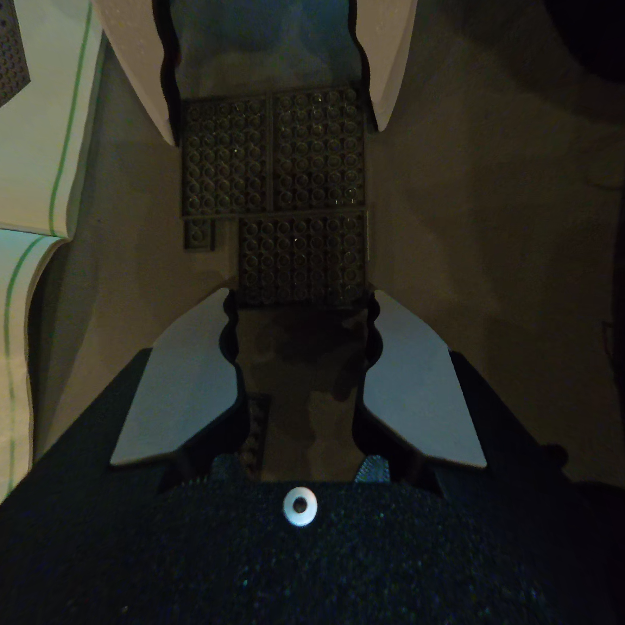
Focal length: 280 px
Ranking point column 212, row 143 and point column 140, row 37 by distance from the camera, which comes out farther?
Point column 212, row 143
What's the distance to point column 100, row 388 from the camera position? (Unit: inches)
About 6 inches
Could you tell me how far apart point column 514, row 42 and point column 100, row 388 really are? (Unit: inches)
About 11 inches
